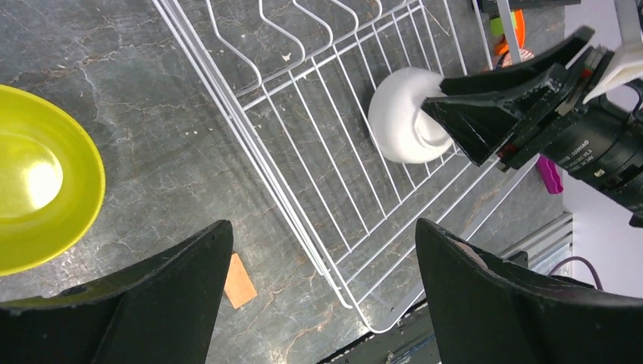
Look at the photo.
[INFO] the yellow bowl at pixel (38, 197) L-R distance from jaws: 20.4 cm left
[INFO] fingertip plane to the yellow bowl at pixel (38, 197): 6.0 cm
